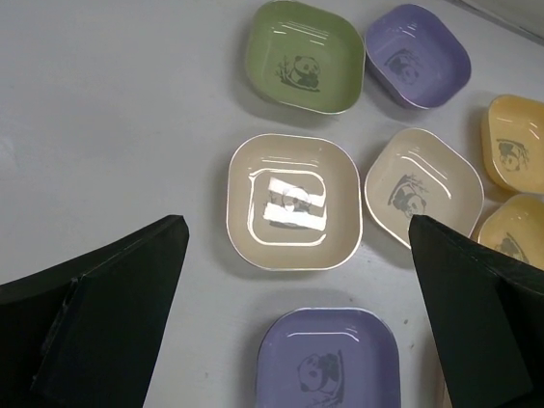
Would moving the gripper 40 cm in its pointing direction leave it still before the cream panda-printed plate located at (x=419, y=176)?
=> No
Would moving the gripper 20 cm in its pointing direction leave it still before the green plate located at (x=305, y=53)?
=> Yes
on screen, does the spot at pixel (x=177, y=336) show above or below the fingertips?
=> Below
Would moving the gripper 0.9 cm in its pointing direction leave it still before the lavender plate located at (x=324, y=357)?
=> Yes
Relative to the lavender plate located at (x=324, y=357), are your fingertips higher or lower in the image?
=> Higher
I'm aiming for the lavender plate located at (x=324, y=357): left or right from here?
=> right
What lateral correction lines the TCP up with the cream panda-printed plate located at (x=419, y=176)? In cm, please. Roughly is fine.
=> right: 14
